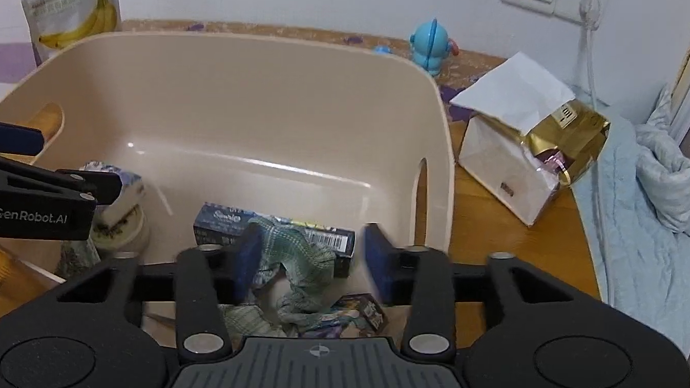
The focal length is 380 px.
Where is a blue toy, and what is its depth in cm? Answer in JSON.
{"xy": [431, 43], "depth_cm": 43.3}
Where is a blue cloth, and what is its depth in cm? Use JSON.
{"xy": [628, 249], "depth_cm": 32.5}
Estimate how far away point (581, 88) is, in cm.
51.3
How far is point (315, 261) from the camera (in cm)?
21.8
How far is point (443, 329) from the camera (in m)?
0.06
